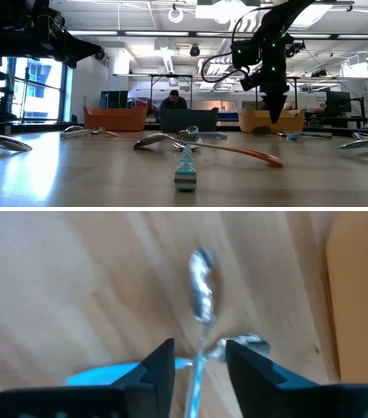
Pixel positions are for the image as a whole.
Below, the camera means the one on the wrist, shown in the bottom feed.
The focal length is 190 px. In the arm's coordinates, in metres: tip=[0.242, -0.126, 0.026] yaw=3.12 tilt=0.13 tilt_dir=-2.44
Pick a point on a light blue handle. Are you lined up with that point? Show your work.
Light blue handle: pixel (103, 374)
Spot straight below the gripper: (197, 325)
Offset right in the image: about -0.072 m
Offset up in the image: about -0.037 m
Image right, in the arm's axes = (cos(yaw), sin(yaw)) = (cos(3.12), sin(3.12)) = (-1.000, 0.022)
Image up, in the arm's axes = (-sin(yaw), cos(yaw)) = (-0.022, -1.000)
Move = offset right * image right + offset up * image up = -0.072 * (-1.000, 0.022) + (-0.037) * (-0.022, -1.000) = (0.073, 0.035) m
New position = tip + move = (0.242, -0.126) + (0.073, 0.035) = (0.315, -0.091) m
Length of the move = sqrt(0.073^2 + 0.035^2) = 0.081 m
Lined up (within 0.02 m)? 0.081 >= 0.02, so no
